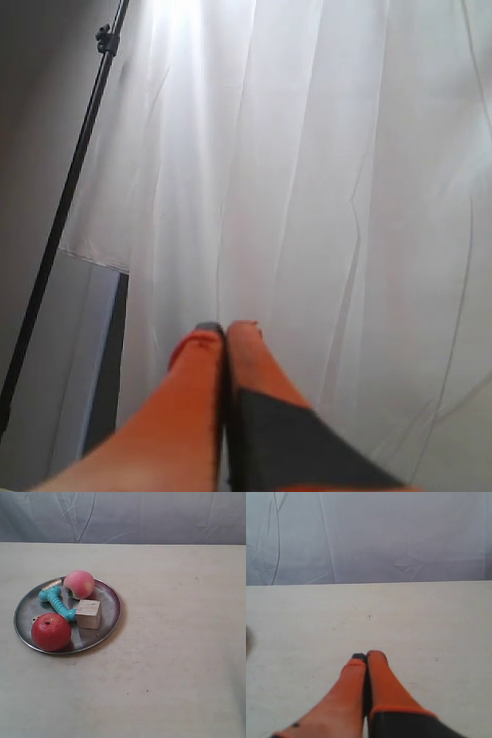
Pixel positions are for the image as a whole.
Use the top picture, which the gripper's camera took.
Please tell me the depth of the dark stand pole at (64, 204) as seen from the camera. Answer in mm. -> I'd estimate 850 millimeters.
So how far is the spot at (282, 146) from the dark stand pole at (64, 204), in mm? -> Estimated: 383 millimeters.
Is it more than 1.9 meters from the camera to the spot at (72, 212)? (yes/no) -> No
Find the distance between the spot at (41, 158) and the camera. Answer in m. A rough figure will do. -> That's 1.13 meters.
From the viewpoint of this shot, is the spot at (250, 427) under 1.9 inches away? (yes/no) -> No
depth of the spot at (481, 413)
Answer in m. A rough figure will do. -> Approximately 0.79 meters.
